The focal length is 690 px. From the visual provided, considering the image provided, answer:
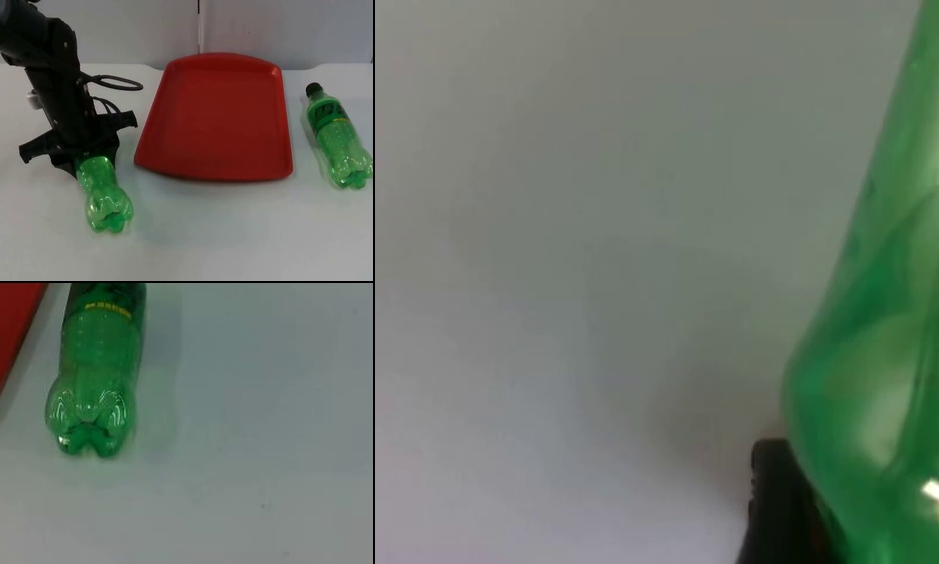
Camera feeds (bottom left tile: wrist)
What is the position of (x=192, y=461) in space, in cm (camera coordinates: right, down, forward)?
(0.4, 2.7, 48.6)

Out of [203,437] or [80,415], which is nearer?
[80,415]

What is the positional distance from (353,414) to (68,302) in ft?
0.761

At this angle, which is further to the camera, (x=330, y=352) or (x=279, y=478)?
(x=330, y=352)

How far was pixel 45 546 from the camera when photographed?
44.1cm

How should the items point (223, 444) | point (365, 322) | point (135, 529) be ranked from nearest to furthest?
point (135, 529)
point (223, 444)
point (365, 322)

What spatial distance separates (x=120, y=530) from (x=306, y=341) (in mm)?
230

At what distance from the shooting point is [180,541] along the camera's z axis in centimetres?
44.4

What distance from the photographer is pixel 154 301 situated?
59.9cm

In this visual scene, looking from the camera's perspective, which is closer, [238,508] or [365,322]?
[238,508]

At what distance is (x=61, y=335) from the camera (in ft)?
1.706

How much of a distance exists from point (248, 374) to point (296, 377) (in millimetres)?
37

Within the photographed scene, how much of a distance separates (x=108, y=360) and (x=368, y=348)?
0.217 meters

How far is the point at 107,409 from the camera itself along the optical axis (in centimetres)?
46.3

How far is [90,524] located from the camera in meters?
0.452

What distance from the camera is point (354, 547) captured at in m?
0.443

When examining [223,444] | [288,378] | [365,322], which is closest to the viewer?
[223,444]

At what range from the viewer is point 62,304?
59.7 cm

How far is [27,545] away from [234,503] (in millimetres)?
138

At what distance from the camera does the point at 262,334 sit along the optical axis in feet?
1.878

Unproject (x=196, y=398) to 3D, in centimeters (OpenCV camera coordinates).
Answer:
(0.7, -1.9, 52.5)

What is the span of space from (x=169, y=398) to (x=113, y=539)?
0.422 feet

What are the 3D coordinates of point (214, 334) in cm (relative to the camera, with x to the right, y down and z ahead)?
(2.3, -7.4, 57.2)
